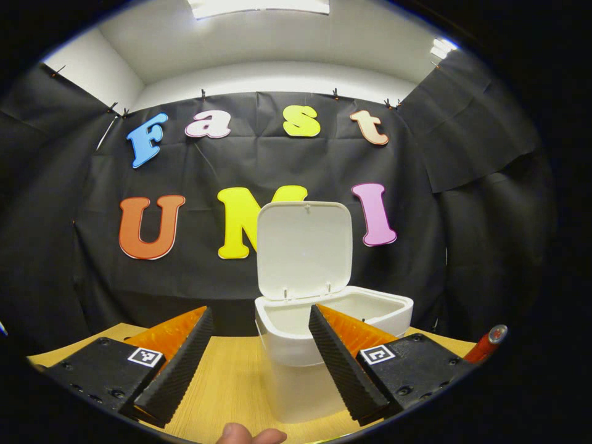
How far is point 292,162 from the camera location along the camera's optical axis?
777 millimetres

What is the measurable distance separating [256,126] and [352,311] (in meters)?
0.874

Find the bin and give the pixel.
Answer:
[303, 369]

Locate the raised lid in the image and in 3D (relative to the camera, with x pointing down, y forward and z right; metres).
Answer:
(304, 248), at (0.051, 0.332, 0.015)

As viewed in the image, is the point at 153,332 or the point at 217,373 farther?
the point at 217,373

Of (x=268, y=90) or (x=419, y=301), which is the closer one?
(x=419, y=301)

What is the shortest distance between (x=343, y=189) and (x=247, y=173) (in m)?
0.388

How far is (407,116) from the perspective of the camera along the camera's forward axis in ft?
2.752

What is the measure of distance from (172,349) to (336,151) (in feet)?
3.007

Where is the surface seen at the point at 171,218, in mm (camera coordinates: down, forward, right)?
(-16, 596, -435)

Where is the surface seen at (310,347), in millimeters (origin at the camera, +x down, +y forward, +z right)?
(145, 165, 21)

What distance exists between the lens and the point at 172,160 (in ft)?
2.166

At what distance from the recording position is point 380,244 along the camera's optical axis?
0.751 meters

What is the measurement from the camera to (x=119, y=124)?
0.590 meters

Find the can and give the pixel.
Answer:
[488, 342]

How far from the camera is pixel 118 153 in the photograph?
57.3 cm

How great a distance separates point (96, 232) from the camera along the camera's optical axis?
462 mm

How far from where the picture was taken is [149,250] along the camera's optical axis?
21.45 inches

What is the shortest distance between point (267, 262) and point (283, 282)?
0.048 metres

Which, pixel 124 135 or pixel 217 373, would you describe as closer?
pixel 217 373
